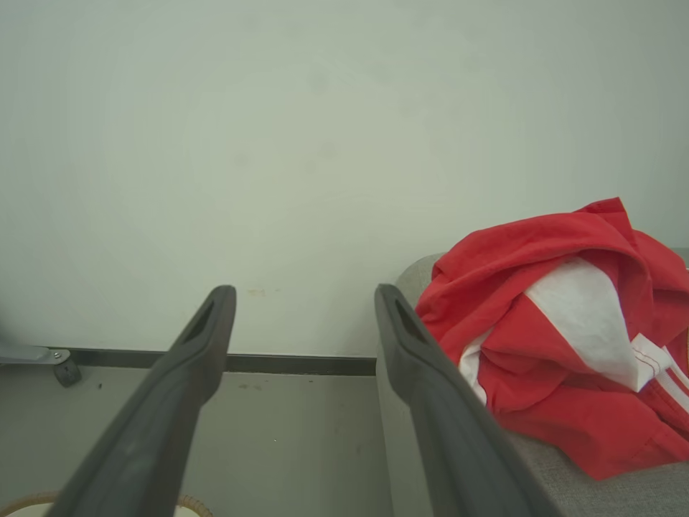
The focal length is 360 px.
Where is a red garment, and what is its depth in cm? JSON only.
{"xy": [571, 317], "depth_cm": 19.3}
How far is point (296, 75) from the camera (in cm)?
48.3
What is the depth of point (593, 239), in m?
0.182
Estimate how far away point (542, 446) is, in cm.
24.3
